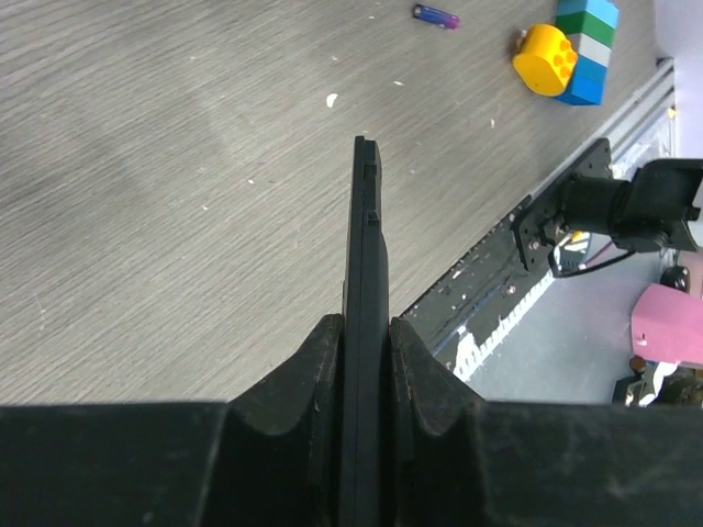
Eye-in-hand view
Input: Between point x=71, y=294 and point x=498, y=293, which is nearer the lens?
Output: Pretty sure it's point x=71, y=294.
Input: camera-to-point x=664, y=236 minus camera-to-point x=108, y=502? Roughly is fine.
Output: Around 40 cm deeper.
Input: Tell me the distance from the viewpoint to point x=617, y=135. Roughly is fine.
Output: 60 cm.
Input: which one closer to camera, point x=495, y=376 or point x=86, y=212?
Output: Point x=86, y=212 is closest.
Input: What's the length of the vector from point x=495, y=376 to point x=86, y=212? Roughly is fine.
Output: Around 44 cm.
